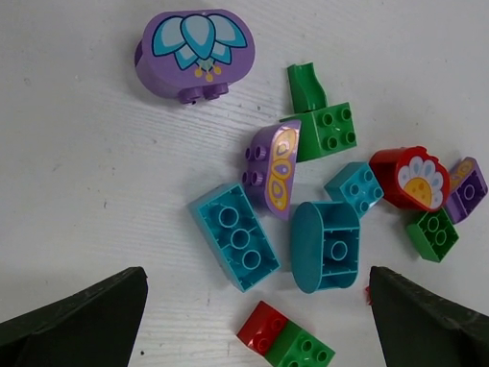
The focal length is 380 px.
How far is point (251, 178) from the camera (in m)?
0.237
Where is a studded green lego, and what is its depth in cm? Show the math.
Location: (328, 130)
Opposite edges: (314, 111), (325, 155)
Apparent span = sqrt((325 - 314)**2 + (155 - 111)**2) = 45 px
Real span ~ 3.1 cm
Depth = focal length * real span / apparent span = 380 * 3.1 / 45 = 26.2 cm
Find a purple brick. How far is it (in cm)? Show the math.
Location: (268, 176)
Opposite edges: (264, 207), (274, 125)
Apparent span = sqrt((274 - 264)**2 + (207 - 125)**2) = 83 px
Real span ~ 5.1 cm
Depth = focal length * real span / apparent span = 380 * 5.1 / 83 = 23.3 cm
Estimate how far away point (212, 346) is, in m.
0.262
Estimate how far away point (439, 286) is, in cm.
36.1
